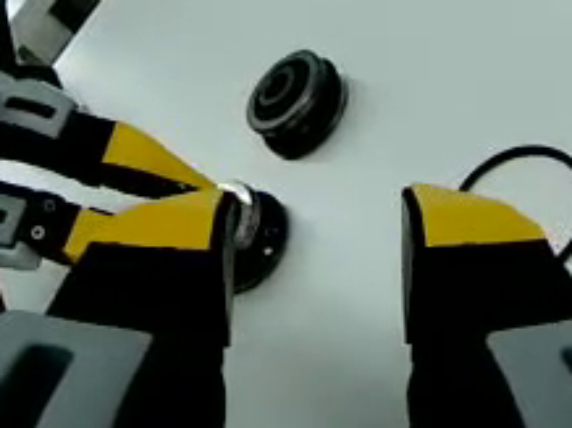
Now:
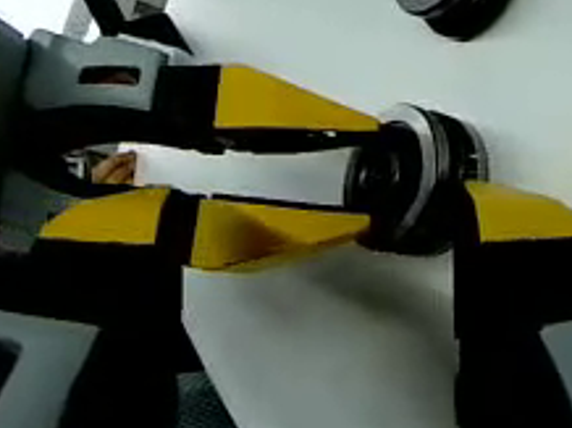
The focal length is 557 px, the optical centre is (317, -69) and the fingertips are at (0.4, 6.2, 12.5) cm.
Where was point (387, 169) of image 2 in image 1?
[224, 222]
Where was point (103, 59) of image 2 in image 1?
[28, 94]
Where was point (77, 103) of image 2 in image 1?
[0, 120]
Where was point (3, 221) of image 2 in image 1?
out of view
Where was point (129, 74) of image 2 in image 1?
[46, 110]
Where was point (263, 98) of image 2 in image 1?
[144, 152]
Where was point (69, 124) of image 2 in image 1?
out of view
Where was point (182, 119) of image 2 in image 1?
[77, 151]
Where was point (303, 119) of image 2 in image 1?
[160, 177]
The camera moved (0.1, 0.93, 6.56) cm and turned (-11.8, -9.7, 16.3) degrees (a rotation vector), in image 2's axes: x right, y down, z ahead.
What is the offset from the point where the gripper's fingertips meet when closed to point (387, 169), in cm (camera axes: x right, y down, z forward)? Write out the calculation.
Match in image 1: (224, 222)
Lens distortion: too large to triangulate
Estimated depth ~ 13.2 cm
Right of the camera ~ 1.8 cm
Down from the camera ~ 6.1 cm
Offset = (right, down, depth) - fingertips = (1.8, 6.1, 13.2) - (0.4, 6.2, 12.5) = (1.4, -0.1, 0.7) cm
Would the fingertips close on that exact spot? maybe
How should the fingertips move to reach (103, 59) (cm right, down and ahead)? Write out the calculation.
Match in image 1: (28, 94)
Lens distortion: too large to triangulate
Estimated depth ~ 16.9 cm
Right of the camera ~ -7.0 cm
Down from the camera ~ 4.2 cm
Offset = (right, down, depth) - fingertips = (-7.0, 4.2, 16.9) - (0.4, 6.2, 12.5) = (-7.4, -2.0, 4.4) cm
Would the fingertips close on that exact spot? no
